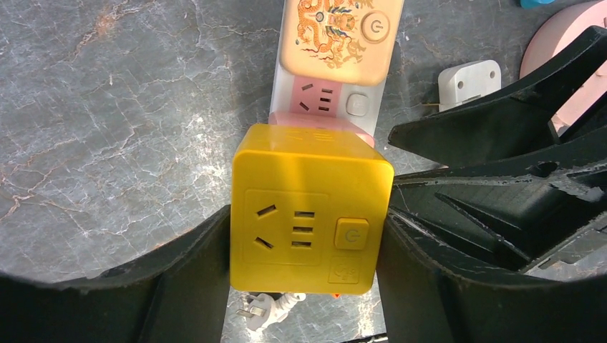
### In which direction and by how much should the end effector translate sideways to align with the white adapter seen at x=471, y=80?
12.9 centimeters to the right.

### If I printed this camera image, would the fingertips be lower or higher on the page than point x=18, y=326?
Higher.

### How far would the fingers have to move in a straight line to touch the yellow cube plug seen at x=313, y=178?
4.2 centimeters.

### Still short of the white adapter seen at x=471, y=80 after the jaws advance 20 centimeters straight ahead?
Nope.

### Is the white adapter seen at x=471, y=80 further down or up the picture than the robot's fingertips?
Up.

